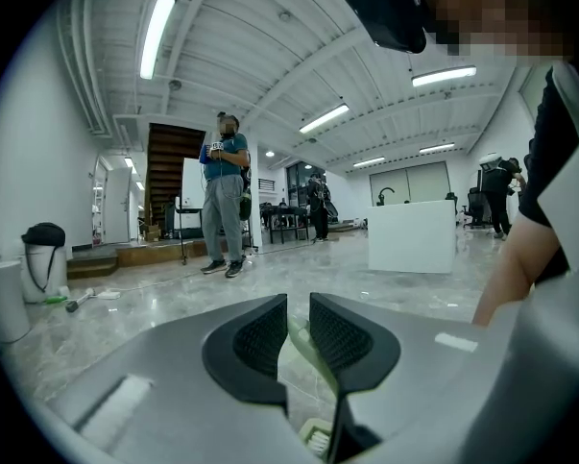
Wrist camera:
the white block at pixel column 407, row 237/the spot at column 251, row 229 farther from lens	the spot at column 251, row 229
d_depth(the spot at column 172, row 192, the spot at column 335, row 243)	0.72 m
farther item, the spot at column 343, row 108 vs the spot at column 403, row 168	the spot at column 403, row 168
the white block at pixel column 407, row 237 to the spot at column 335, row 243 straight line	1.88 m
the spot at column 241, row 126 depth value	2.75 m
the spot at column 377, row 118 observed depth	2.31 m
